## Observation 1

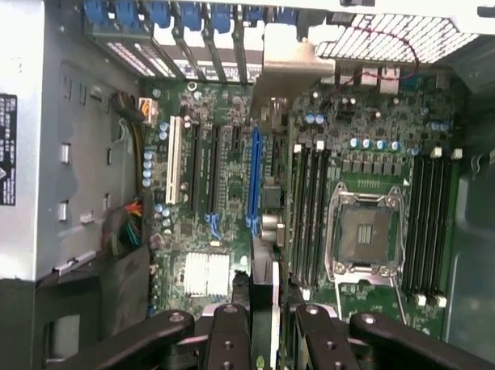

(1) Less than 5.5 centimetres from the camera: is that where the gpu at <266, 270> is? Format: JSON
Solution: {"estimate": false}
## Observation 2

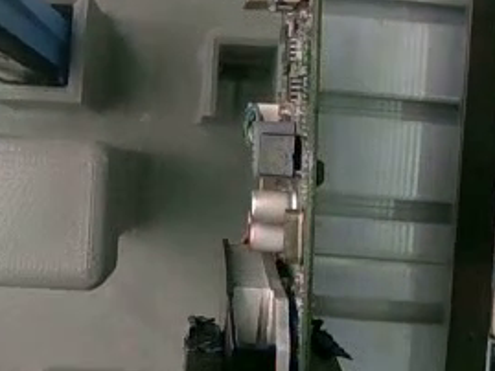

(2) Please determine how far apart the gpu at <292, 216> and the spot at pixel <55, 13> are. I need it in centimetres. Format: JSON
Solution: {"estimate_cm": 12.3}
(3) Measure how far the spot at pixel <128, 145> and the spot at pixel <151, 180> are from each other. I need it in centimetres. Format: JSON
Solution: {"estimate_cm": 1.6}
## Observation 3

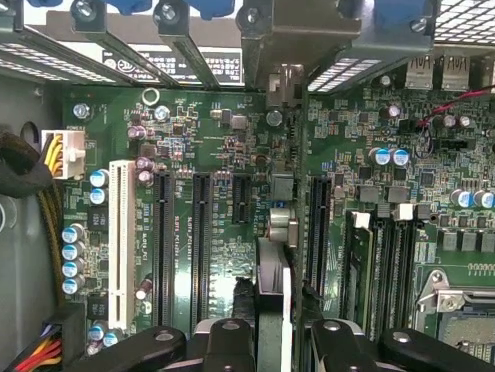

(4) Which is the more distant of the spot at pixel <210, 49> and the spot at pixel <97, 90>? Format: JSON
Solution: {"estimate": "spot at pixel <97, 90>"}
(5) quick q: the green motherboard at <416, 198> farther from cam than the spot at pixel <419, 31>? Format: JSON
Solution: {"estimate": true}
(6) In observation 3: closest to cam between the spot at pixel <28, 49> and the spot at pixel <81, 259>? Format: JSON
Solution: {"estimate": "spot at pixel <28, 49>"}
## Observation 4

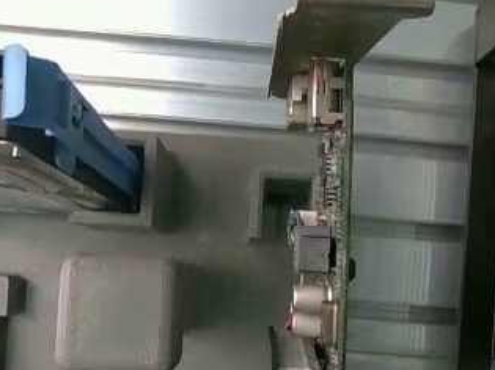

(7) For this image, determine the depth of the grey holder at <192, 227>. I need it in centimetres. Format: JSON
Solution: {"estimate_cm": 28.9}
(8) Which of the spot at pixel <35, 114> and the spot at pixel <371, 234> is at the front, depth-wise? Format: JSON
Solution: {"estimate": "spot at pixel <35, 114>"}
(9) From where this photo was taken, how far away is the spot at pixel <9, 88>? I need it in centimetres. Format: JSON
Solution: {"estimate_cm": 13.4}
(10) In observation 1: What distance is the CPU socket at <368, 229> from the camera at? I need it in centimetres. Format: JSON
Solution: {"estimate_cm": 32.4}
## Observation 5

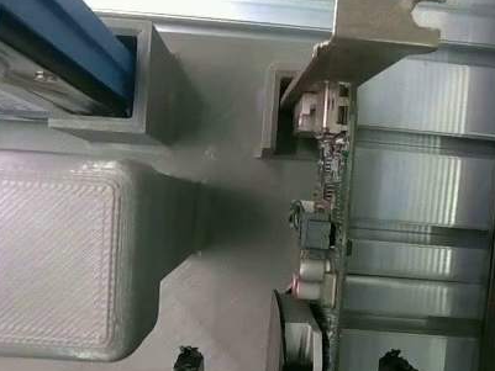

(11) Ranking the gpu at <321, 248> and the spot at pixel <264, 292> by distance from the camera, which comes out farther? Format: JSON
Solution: {"estimate": "spot at pixel <264, 292>"}
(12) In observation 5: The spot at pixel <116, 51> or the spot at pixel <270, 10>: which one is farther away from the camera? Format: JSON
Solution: {"estimate": "spot at pixel <270, 10>"}
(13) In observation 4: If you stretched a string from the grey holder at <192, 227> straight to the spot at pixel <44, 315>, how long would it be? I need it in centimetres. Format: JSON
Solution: {"estimate_cm": 7.9}
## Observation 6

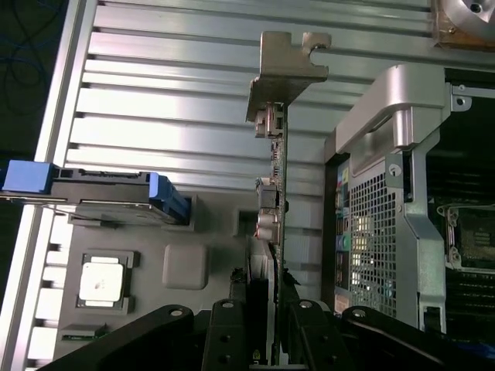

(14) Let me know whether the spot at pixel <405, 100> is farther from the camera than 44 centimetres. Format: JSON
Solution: {"estimate": false}
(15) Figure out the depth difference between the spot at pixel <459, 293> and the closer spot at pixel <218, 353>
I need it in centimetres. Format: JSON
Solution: {"estimate_cm": 24.8}
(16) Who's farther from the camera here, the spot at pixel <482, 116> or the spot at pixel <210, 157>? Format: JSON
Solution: {"estimate": "spot at pixel <210, 157>"}
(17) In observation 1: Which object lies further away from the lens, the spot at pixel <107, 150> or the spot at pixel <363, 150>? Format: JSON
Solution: {"estimate": "spot at pixel <363, 150>"}
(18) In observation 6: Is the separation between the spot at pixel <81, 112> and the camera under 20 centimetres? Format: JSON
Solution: {"estimate": false}
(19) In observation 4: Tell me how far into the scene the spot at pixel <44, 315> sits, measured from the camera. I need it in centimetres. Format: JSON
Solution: {"estimate_cm": 28.4}
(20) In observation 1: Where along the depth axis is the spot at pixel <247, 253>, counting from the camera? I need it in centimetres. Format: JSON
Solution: {"estimate_cm": 32.9}
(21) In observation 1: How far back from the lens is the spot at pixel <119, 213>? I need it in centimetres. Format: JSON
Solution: {"estimate_cm": 27.5}
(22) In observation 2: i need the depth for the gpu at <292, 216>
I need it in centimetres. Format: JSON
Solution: {"estimate_cm": 14.2}
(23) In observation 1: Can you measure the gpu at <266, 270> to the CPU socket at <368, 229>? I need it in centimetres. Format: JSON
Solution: {"estimate_cm": 22.0}
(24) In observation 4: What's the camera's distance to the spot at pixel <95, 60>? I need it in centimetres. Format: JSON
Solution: {"estimate_cm": 30.8}
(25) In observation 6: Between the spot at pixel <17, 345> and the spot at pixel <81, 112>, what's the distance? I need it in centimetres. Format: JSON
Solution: {"estimate_cm": 26.9}
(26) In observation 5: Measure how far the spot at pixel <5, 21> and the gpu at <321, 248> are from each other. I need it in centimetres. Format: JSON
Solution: {"estimate_cm": 9.1}
